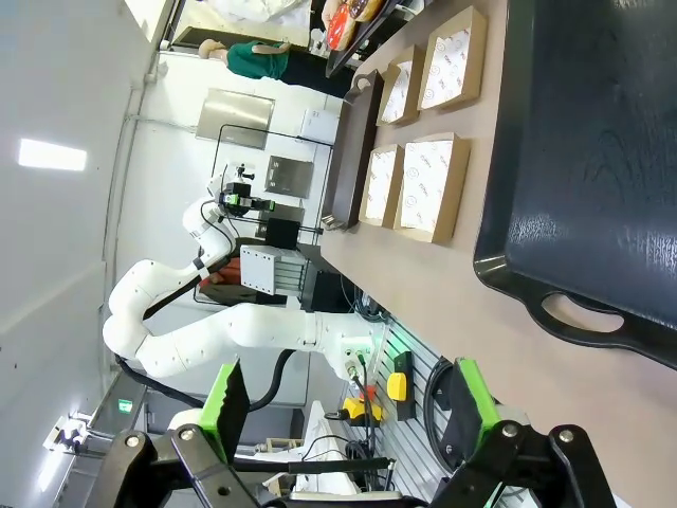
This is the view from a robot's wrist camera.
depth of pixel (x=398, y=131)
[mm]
Approximately 706 millimetres.
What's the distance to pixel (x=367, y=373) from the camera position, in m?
Approximately 0.978 metres.
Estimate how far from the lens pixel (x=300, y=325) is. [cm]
Approximately 97.8 centimetres.
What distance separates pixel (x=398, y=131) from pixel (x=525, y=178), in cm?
Approximately 40.0 centimetres.
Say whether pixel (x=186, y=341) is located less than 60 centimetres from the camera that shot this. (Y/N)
N.
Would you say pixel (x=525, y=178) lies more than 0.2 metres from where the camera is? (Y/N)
Y.
